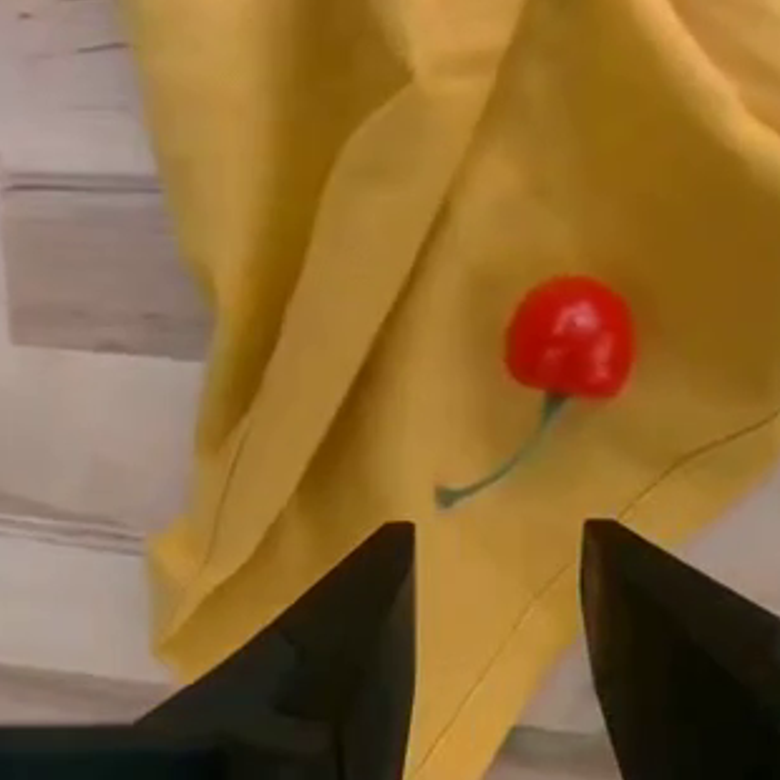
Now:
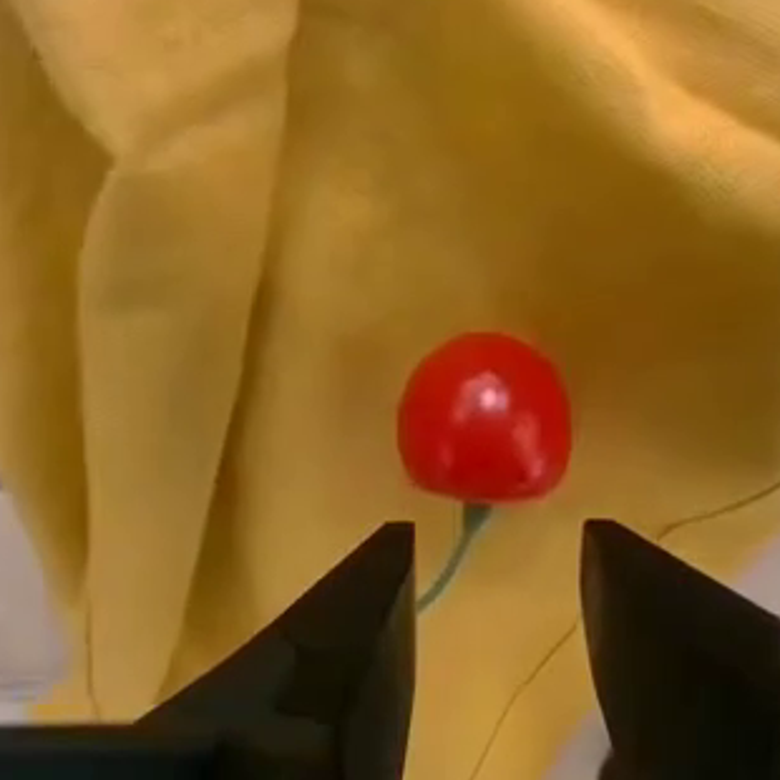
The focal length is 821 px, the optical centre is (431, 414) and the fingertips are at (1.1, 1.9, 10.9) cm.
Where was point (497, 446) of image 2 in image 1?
[582, 354]
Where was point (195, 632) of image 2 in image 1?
[303, 494]
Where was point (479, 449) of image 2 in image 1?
[567, 354]
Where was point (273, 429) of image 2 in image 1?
[420, 318]
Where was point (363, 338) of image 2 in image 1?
[487, 272]
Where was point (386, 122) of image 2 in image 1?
[539, 121]
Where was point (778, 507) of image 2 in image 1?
[769, 437]
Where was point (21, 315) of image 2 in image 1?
[269, 198]
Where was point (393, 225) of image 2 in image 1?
[529, 192]
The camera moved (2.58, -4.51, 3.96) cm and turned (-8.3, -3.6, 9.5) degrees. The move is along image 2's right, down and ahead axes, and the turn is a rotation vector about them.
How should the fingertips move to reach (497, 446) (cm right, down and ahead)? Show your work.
Same point in image 1: (582, 354)
Lens distortion: small
With the camera's turn undone = (582, 354) rotated by (8.3, 3.6, -9.5) degrees = (618, 201)
Disparity in y = 201 − 446 = -245 px
Pixels from centre = 201 − 414 = -213 px
Depth = (focal length × move down − pixels from centre × move ahead) ÷ disparity = (821 × (-4.51) − (-213) × 3.96) ÷ (-245) = (-3702.71 − (-843.48)) ÷ (-245) = -2859.23 ÷ (-245) = 11.7 cm
Right of the camera = (x − centre x) × depth ÷ focal length = (497 − 431) × 11.7 ÷ 821 = 0.9 cm
Down from the camera = (y − centre y) × depth ÷ focal length = (446 − 414) × 11.7 ÷ 821 = 0.5 cm
Offset = (right, down, depth) − fingertips = (0.9, 0.5, 11.7) − (1.1, 1.9, 10.9) = (-0.2, -1.4, 0.8) cm
Would closing now pinch that exact spot? maybe
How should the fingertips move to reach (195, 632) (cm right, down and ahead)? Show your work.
Same point in image 1: (303, 494)
Lens distortion: small
With the camera's turn undone = (303, 494) rotated by (8.3, 3.6, -9.5) degrees = (361, 391)
Disparity in y = 391 − 632 = -241 px
Pixels from centre = 391 − 414 = -23 px
Depth = (focal length × move down − pixels from centre × move ahead) ÷ disparity = (821 × (-4.51) − (-23) × 3.96) ÷ (-241) = (-3702.71 − (-91.08)) ÷ (-241) = -3611.63 ÷ (-241) = 15.0 cm
Right of the camera = (x − centre x) × depth ÷ focal length = (195 − 431) × 15.0 ÷ 821 = -4.3 cm
Down from the camera = (y − centre y) × depth ÷ focal length = (632 − 414) × 15.0 ÷ 821 = 4.0 cm
Offset = (right, down, depth) − fingertips = (-4.3, 4.0, 15.0) − (1.1, 1.9, 10.9) = (-5.4, 2.1, 4.1) cm
Would closing now pinch that exact spot? no
